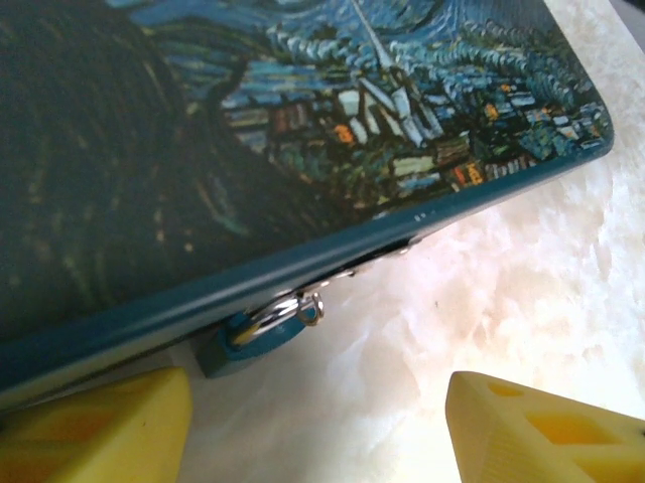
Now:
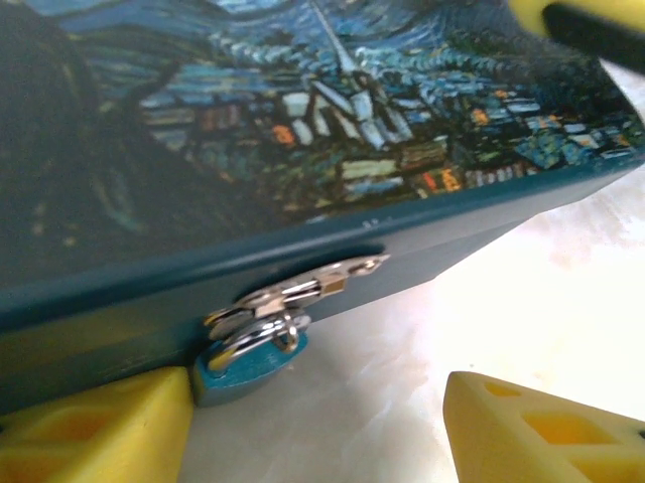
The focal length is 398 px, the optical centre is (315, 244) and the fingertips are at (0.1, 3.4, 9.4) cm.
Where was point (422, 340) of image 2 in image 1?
[398, 279]
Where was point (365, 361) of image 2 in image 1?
[347, 294]
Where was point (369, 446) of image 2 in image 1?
[350, 366]
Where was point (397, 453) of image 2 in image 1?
[373, 374]
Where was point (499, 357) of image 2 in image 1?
[461, 298]
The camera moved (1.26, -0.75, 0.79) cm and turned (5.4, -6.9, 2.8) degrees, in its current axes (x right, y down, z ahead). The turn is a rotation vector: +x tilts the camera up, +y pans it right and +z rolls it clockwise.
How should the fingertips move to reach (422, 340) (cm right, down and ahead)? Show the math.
Match in image 1: (398, 279)
Lens distortion: small
Corrected for the turn = (398, 279) rotated by (-5.4, 6.9, -2.8) degrees = (454, 314)
Parallax in x = 454 − 422 = 32 px
Pixels from centre = 454 − 315 = 139 px
Depth = (focal length × move right − pixels from centre × move ahead) ÷ parallax = (398 × 1.26 − 139 × 0.79) ÷ 32 = (501.48 − 109.81) ÷ 32 = 391.67 ÷ 32 = 12.2 cm
Right of the camera = (x − centre x) × depth ÷ focal length = (422 − 315) × 12.2 ÷ 398 = 3.3 cm
Down from the camera = (y − centre y) × depth ÷ focal length = (340 − 244) × 12.2 ÷ 398 = 2.9 cm
From the fingertips = (right, down, depth) − fingertips = (3.3, 2.9, 12.2) − (0.1, 3.4, 9.4) = (3.2, -0.5, 2.8) cm
Is that point where the fingertips would close? no
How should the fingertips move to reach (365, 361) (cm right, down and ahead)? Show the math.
Match in image 1: (347, 294)
Lens distortion: small
Corrected for the turn = (347, 294) rotated by (-5.4, 6.9, -2.8) degrees = (400, 331)
Parallax in x = 400 − 365 = 35 px
Pixels from centre = 400 − 315 = 85 px
Depth = (focal length × move right − pixels from centre × move ahead) ÷ parallax = (398 × 1.26 − 85 × 0.79) ÷ 35 = (501.48 − 67.15) ÷ 35 = 434.33 ÷ 35 = 12.4 cm
Right of the camera = (x − centre x) × depth ÷ focal length = (365 − 315) × 12.4 ÷ 398 = 1.6 cm
Down from the camera = (y − centre y) × depth ÷ focal length = (361 − 244) × 12.4 ÷ 398 = 3.6 cm
From the fingertips = (right, down, depth) − fingertips = (1.6, 3.6, 12.4) − (0.1, 3.4, 9.4) = (1.5, 0.2, 3.0) cm
Is that point where the fingertips would close? no
